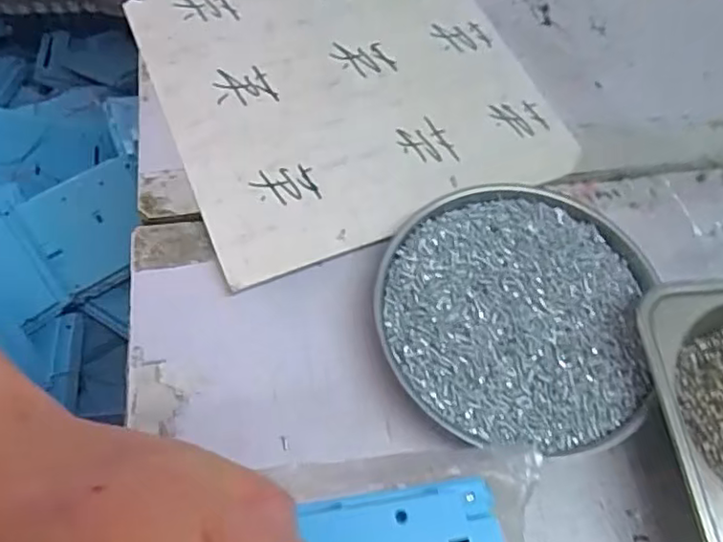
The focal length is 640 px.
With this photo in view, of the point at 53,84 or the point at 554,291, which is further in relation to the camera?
the point at 53,84

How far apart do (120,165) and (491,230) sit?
0.570 meters

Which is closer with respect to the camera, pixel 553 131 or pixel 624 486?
pixel 624 486

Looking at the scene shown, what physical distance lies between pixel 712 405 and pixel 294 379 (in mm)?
190

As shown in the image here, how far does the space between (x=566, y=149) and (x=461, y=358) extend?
0.487ft

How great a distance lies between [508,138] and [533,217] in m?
0.062

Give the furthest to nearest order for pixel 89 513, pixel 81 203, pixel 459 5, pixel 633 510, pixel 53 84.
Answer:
pixel 53 84, pixel 81 203, pixel 459 5, pixel 633 510, pixel 89 513

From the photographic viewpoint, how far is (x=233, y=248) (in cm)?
32.5

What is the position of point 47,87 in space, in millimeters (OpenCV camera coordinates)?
(-533, -312, 1079)

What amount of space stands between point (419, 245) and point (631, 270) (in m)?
0.108

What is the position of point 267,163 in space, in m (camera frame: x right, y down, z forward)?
(-0.052, -0.059, 0.349)

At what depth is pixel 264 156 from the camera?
35.1 cm

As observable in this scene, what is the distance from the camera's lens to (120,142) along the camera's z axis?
851 mm

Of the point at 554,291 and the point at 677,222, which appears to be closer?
the point at 554,291

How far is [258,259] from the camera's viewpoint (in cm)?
32.4

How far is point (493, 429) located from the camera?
0.280 m

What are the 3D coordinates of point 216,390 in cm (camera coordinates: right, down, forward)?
(-6.9, 5.7, 30.1)

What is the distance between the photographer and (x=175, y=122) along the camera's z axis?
14.29 inches

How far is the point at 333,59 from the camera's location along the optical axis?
38.9 centimetres

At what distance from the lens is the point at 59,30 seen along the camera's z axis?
1.140 meters

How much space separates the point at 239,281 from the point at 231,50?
0.516 ft

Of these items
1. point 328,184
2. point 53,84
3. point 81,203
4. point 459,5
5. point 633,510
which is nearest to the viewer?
point 633,510

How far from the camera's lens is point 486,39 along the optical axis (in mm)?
404
